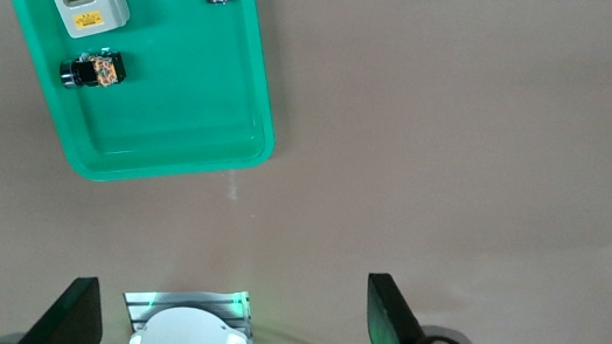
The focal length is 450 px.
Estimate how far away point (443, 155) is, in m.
0.581
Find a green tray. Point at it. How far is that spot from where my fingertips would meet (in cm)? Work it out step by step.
Where the fingertips would meet: pixel (236, 284), depth: about 16.4 cm
Green tray: pixel (240, 61), depth: about 53.6 cm
Forward = object depth - fingertip depth = 53.6 - 16.4 = 37.2 cm
Right of the fingertips: about -1.9 cm
Down from the fingertips: about -12.3 cm
Straight-line distance = sqrt(forward^2 + right^2 + down^2) = sqrt(37.2^2 + (-1.9)^2 + (-12.3)^2) = 39.2 cm
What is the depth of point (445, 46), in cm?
52.2
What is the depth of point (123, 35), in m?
0.528
